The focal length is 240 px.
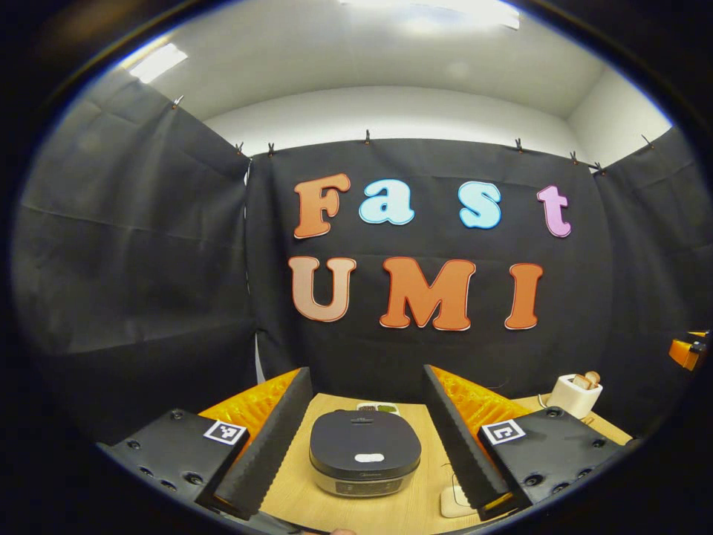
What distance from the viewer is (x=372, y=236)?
0.962 metres

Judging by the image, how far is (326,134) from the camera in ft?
3.776

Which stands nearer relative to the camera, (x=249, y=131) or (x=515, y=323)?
(x=515, y=323)

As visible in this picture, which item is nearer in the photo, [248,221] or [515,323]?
[515,323]

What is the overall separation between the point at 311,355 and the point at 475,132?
1.578 m

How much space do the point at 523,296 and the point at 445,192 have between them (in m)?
0.585

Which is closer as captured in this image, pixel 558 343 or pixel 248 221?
pixel 558 343

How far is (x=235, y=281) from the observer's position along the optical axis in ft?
3.285

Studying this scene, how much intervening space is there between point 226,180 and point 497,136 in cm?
148.1

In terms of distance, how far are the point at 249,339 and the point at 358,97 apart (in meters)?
1.764

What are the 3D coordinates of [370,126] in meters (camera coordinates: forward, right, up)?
(1.096, 0.073, 0.884)

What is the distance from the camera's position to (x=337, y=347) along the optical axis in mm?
953

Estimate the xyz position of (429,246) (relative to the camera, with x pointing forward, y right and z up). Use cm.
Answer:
(89.7, 28.7, 9.5)

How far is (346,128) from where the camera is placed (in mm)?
1128

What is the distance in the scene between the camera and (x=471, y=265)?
0.841m

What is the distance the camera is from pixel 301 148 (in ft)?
3.706

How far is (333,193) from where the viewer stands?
3.404ft
